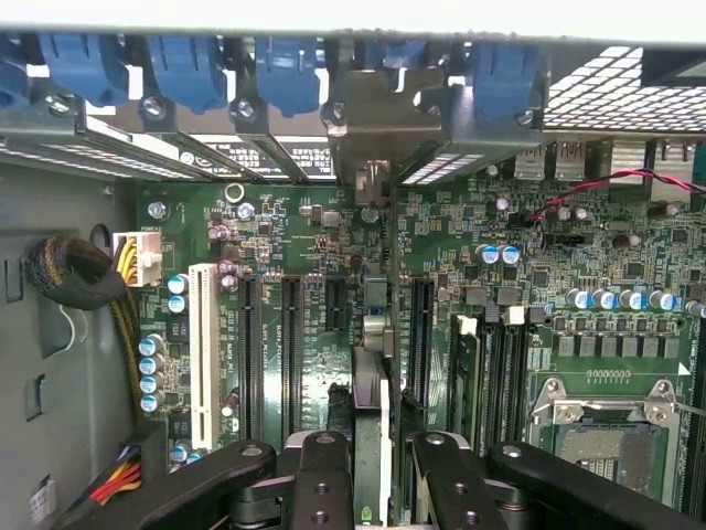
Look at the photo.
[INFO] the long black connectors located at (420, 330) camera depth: 20.8 centimeters
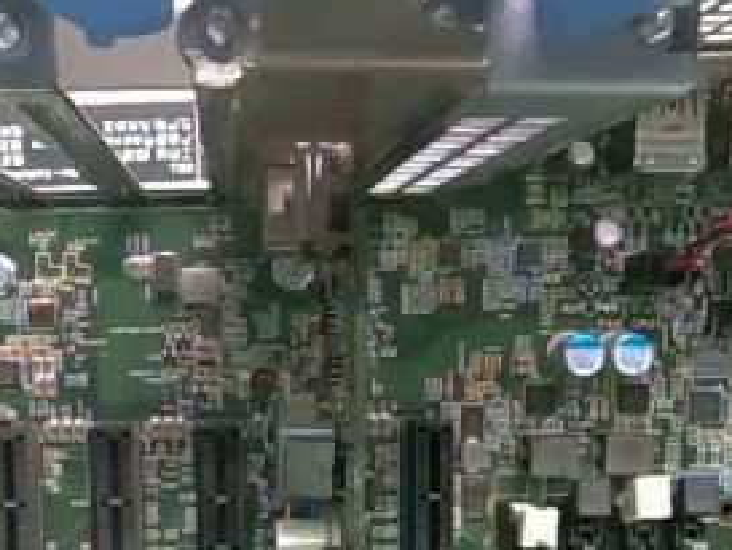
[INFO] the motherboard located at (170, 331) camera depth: 20.7 centimeters
